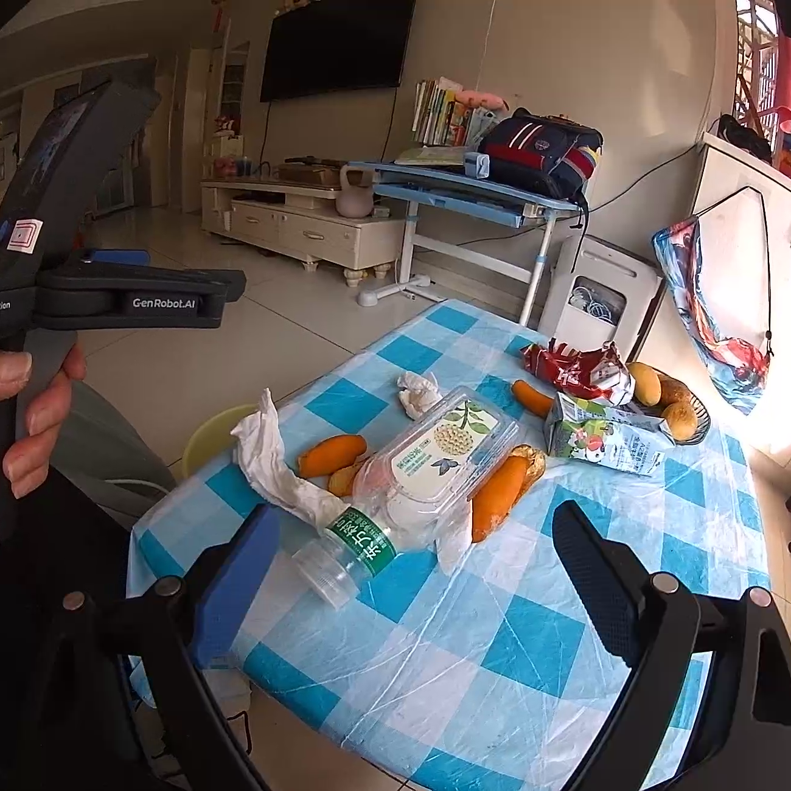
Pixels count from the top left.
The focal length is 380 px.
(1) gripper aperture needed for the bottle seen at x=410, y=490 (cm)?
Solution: 5.7 centimeters
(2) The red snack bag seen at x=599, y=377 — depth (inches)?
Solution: 14.3 inches
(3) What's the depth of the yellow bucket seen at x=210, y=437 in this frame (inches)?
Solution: 20.6 inches
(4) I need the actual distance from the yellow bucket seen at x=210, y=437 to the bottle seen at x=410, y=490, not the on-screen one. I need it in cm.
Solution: 45.6 centimeters
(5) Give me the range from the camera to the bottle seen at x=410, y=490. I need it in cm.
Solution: 19.7 centimeters
